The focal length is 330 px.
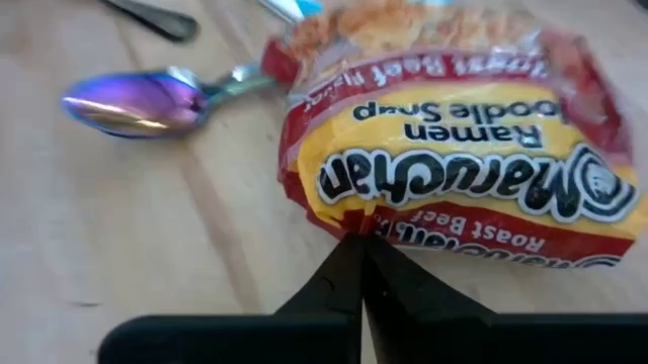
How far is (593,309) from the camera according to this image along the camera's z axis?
4.71 inches

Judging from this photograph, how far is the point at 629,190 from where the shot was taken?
0.097 m

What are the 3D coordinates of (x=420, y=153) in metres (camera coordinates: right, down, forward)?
(0.027, -0.009, 0.093)

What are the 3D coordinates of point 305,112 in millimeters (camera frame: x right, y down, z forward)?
(-7, -24, 108)

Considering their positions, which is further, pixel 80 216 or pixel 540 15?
pixel 540 15

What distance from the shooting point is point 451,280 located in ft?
0.416

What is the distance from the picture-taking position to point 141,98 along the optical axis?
0.144 meters

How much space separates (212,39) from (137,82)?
0.052 m

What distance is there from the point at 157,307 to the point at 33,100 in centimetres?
13.5

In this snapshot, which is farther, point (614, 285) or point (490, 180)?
point (614, 285)

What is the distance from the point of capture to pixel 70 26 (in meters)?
0.189

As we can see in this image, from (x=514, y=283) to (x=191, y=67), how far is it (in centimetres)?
18.1

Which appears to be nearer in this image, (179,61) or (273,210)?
(273,210)

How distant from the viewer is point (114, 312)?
13.1 cm

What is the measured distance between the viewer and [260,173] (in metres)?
0.148

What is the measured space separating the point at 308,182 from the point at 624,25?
18.4 centimetres

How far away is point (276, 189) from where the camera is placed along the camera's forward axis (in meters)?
0.145
